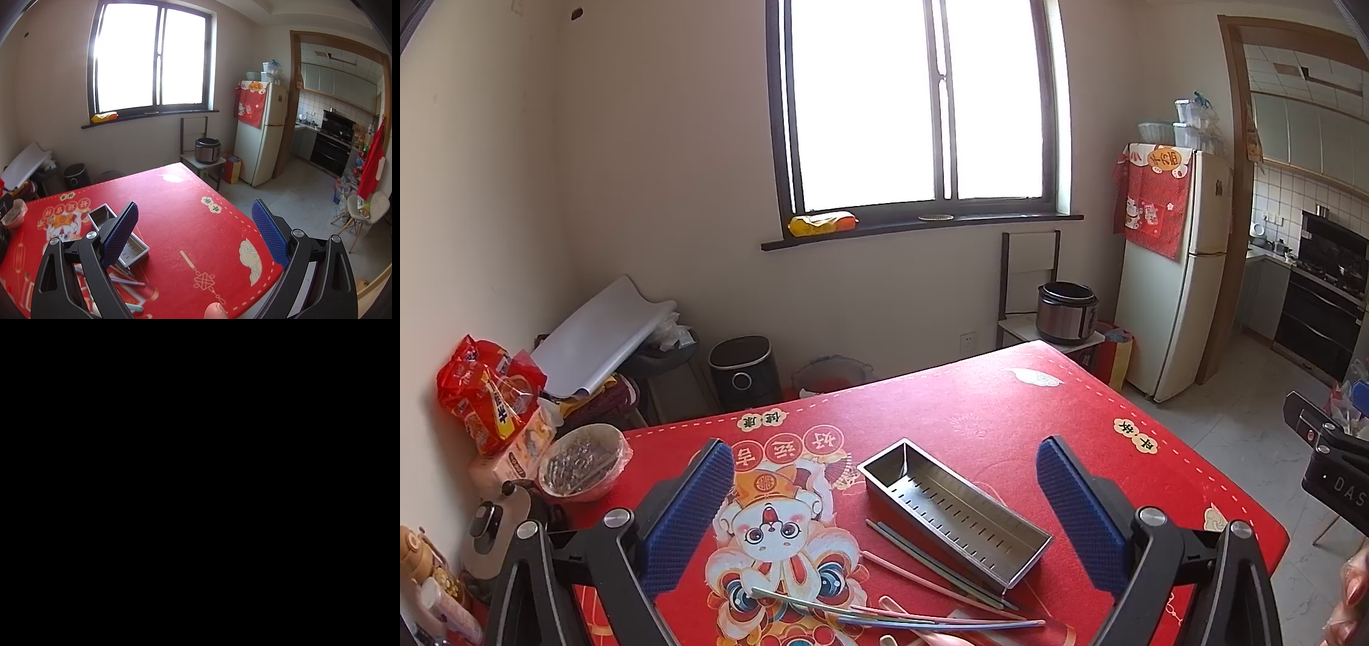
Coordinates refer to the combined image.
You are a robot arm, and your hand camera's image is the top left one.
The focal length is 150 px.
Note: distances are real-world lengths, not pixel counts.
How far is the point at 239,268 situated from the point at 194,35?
213.0 centimetres

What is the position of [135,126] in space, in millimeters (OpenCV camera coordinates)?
(-561, -357, 1366)

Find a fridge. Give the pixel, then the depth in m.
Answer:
(260, 133), 1.659 m

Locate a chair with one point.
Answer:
(354, 207)

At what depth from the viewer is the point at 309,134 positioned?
2.550 meters

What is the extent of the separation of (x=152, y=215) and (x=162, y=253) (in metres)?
0.177

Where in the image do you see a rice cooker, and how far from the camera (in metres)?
(208, 151), 1.497 metres

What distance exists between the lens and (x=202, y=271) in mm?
348

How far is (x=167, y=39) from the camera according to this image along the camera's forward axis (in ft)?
4.048

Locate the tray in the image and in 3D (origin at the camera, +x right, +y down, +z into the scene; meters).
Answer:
(133, 247), at (-0.193, 0.271, 0.401)

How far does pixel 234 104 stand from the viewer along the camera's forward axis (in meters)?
1.943

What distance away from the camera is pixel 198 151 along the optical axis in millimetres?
1543

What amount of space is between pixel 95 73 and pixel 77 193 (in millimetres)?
1110

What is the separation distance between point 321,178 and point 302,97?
206.5 cm

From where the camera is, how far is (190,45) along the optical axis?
141.1 centimetres

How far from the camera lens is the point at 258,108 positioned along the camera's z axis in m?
1.580

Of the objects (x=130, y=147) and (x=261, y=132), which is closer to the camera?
(x=130, y=147)

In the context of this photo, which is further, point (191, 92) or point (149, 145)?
point (191, 92)

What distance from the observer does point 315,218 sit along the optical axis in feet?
4.383

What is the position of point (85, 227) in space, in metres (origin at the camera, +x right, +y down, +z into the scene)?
(-0.417, 0.247, 0.434)

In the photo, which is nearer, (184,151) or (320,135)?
(184,151)
